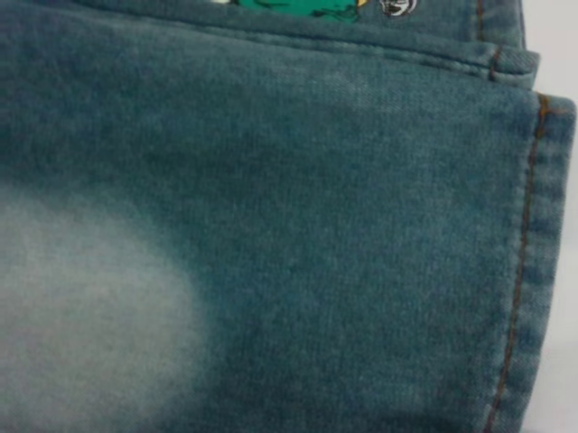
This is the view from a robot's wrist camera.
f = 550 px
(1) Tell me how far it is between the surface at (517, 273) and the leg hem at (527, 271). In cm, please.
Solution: About 0.4 cm
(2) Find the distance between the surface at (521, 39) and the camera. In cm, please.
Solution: About 23.0 cm
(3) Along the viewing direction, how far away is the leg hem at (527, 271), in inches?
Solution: About 8.2 in
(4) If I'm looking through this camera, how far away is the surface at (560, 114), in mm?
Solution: About 212 mm
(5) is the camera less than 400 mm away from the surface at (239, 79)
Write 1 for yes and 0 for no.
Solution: 1
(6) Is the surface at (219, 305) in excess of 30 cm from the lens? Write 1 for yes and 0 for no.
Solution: 0
